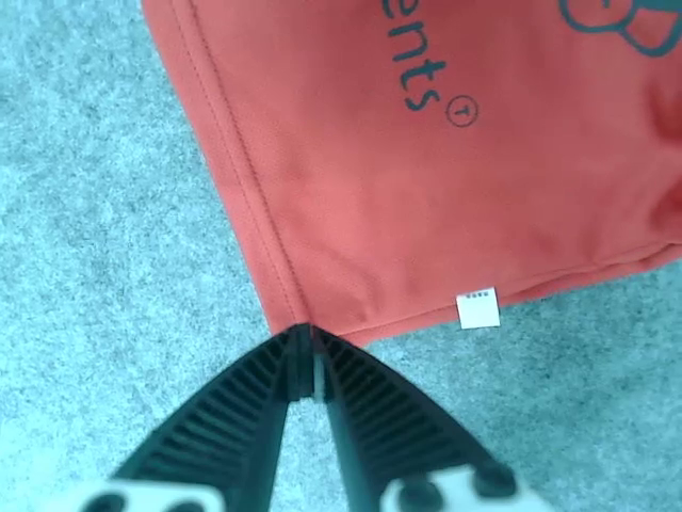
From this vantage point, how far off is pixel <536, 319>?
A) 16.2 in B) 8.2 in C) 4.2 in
B
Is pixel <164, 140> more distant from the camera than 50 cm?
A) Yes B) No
B
